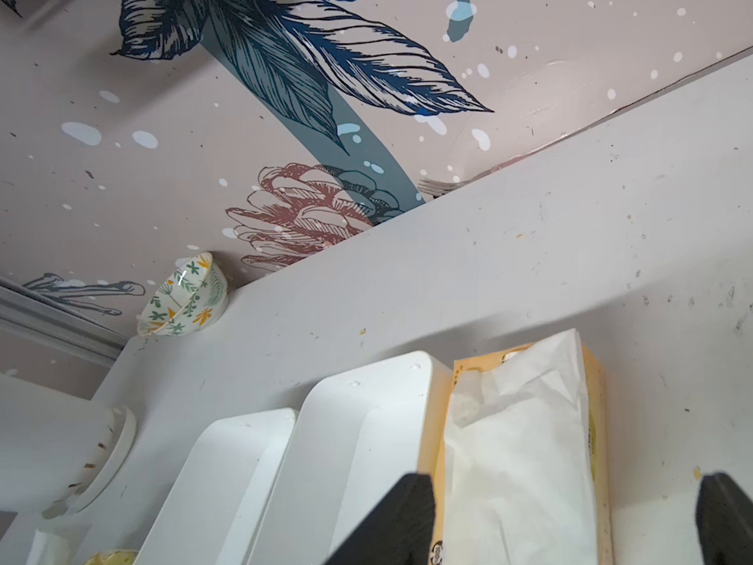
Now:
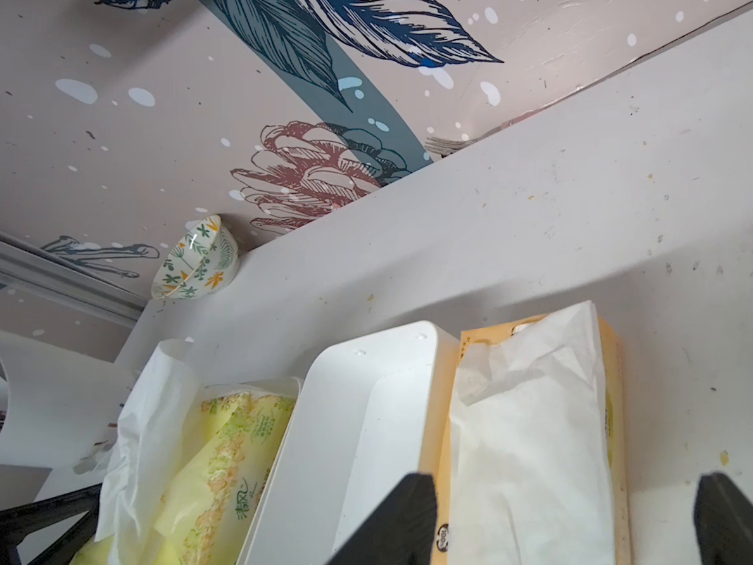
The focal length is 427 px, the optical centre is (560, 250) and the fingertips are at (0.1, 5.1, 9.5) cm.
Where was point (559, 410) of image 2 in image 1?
[547, 428]
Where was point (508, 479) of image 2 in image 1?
[499, 495]
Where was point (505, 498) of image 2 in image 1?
[497, 513]
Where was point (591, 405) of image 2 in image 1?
[575, 423]
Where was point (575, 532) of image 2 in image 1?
[562, 539]
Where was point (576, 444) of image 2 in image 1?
[562, 459]
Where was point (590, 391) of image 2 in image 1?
[575, 410]
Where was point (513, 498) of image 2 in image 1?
[504, 512]
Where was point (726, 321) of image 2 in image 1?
[697, 348]
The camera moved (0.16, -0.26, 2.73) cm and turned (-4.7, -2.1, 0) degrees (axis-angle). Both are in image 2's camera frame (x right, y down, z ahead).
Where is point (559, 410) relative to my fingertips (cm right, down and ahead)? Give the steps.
Same point in image 1: (547, 428)
Lens distortion: small, but non-square pixels can throw off triangulation
Estimated depth ~ 20.4 cm
Right of the camera ~ 0.0 cm
Down from the camera ~ 7.1 cm
Offset = (right, down, depth) - fingertips = (0.0, 7.1, 20.4) - (0.1, 5.1, 9.5) = (-0.1, 2.0, 10.9) cm
Between the fingers? no
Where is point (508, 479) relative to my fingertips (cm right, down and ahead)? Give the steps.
Same point in image 1: (499, 495)
Lens distortion: small, but non-square pixels can throw off triangulation
Estimated depth ~ 20.7 cm
Right of the camera ~ -2.5 cm
Down from the camera ~ 10.4 cm
Offset = (right, down, depth) - fingertips = (-2.5, 10.4, 20.7) - (0.1, 5.1, 9.5) = (-2.6, 5.3, 11.2) cm
Between the fingers? no
